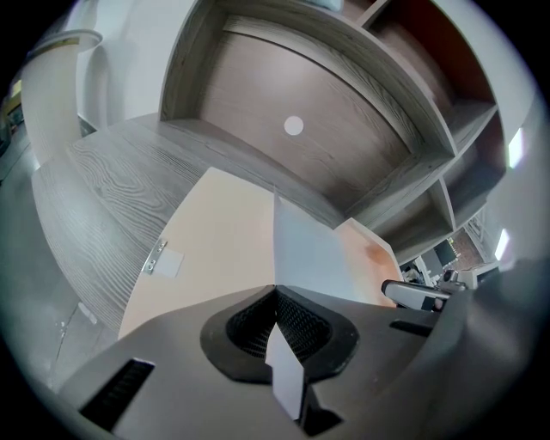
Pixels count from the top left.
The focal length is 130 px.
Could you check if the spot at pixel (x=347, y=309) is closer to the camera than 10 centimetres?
Yes
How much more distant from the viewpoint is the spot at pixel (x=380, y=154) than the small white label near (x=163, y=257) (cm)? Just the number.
17.3
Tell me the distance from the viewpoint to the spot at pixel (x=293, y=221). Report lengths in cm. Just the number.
23.5
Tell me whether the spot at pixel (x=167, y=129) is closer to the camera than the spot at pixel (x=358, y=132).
Yes
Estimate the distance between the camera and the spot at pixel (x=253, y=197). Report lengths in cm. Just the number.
21.4
